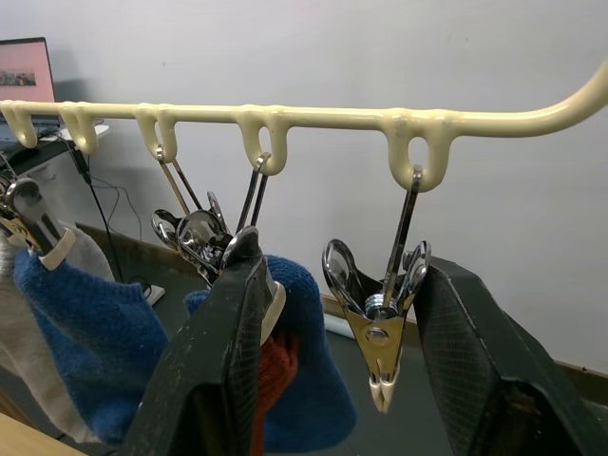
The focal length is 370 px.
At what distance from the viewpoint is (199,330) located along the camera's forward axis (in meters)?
0.069

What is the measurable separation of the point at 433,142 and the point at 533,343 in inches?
2.38

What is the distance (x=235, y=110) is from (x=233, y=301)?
0.079 m

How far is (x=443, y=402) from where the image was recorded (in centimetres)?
7.8

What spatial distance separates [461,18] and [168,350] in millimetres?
792

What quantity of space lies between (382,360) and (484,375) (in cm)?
5.0

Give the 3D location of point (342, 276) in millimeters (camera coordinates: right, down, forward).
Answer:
(10, 13, 97)

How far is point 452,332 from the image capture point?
0.074 meters

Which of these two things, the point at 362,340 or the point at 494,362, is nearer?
the point at 494,362

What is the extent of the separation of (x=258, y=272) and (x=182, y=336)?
2.6 centimetres

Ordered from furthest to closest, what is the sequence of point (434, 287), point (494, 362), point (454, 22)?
point (454, 22)
point (434, 287)
point (494, 362)

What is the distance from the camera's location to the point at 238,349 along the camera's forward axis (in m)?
0.067

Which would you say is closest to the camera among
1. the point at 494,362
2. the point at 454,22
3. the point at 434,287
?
the point at 494,362

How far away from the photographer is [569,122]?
91 millimetres

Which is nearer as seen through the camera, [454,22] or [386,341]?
[386,341]

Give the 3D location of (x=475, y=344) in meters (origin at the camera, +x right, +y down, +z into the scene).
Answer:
(0.031, 0.021, 0.066)

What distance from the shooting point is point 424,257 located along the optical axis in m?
0.091

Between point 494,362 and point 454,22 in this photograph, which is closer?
point 494,362

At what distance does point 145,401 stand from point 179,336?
1.2 cm

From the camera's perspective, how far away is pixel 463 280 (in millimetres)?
80

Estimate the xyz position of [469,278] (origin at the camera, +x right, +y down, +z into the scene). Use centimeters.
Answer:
(3.6, 1.1, 8.1)

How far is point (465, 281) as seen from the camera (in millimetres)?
80

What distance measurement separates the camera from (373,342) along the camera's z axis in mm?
106
